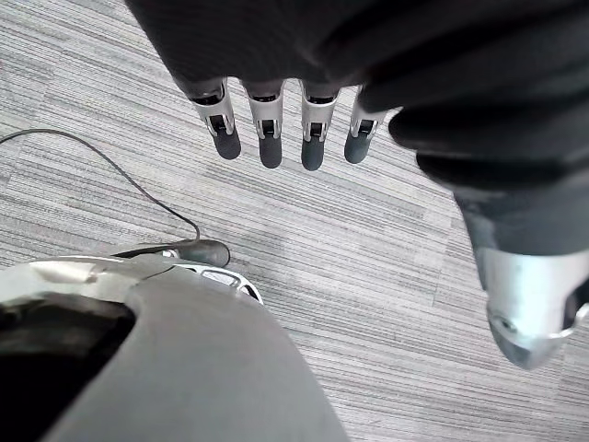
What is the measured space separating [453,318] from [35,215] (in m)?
0.931

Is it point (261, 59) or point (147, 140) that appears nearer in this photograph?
point (261, 59)

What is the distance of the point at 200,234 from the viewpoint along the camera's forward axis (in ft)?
1.879

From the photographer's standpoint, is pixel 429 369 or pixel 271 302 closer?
pixel 271 302

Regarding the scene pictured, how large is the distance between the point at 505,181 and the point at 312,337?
0.617 meters

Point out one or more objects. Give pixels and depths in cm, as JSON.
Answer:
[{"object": "grey carpet floor", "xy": [369, 257], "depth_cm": 66.4}]

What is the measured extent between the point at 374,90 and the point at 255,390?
0.107 meters

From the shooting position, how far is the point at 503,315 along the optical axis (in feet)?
0.318

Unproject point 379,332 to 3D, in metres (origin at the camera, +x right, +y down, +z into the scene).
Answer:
(0.183, 0.245, 0.666)

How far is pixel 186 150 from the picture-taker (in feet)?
1.871

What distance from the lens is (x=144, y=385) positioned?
0.302 feet

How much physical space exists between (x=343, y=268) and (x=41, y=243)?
59.0 cm

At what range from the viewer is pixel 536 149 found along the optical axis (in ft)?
0.185

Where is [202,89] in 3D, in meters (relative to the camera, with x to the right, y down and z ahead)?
(-0.036, -0.051, 0.103)

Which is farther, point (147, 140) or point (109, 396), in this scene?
point (147, 140)

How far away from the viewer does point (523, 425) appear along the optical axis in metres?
0.766

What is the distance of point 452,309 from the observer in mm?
717

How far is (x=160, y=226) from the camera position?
1.822 feet
